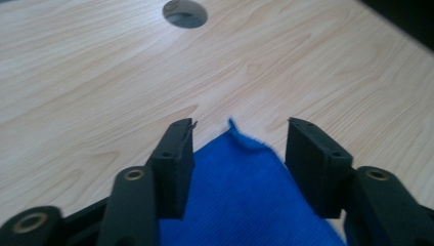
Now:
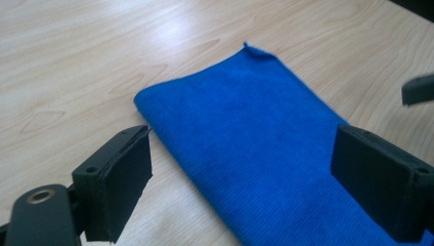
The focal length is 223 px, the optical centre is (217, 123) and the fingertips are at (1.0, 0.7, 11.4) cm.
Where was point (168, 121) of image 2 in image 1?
out of view
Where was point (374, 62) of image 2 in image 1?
[394, 138]
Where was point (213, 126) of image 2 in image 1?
out of view
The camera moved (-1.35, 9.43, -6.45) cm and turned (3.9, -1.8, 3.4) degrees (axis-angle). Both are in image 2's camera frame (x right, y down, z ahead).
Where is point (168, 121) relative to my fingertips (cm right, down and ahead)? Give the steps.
Match in image 1: out of view, so can't triangulate
Depth by eye ≈ 17.5 cm
Right of the camera = (x - centre x) · depth / focal length = (168 - 217) · 17.5 / 223 = -3.8 cm
Down from the camera = (y - centre y) · depth / focal length = (121 - 123) · 17.5 / 223 = -0.2 cm
From the fingertips = (right, down, depth) - fingertips = (-3.8, -0.2, 17.5) - (1.0, 0.7, 11.4) = (-4.8, -0.9, 6.1) cm
Would closing now pinch that exact spot? no
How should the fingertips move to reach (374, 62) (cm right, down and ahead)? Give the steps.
Match in image 1: (394, 138)
Lens distortion: small
Without the rotation = (394, 138) rotated by (-3.9, 1.8, -3.4) degrees = (408, 143)
Disparity in y = 143 - 62 = 81 px
Pixels from centre = 143 - 123 = 20 px
Depth = (focal length · move down - pixels from centre · move ahead) / disparity = (223 · 9.43 - 20 · (-6.45)) / 81 = (2102.89 - (-129)) / 81 = 2231.89 / 81 = 27.6 cm
Right of the camera ≈ 19.7 cm
Down from the camera ≈ -7.6 cm
From the fingertips = (right, down, depth) - fingertips = (19.7, -7.6, 27.6) - (1.0, 0.7, 11.4) = (18.7, -8.3, 16.2) cm
Would closing now pinch that exact spot? no
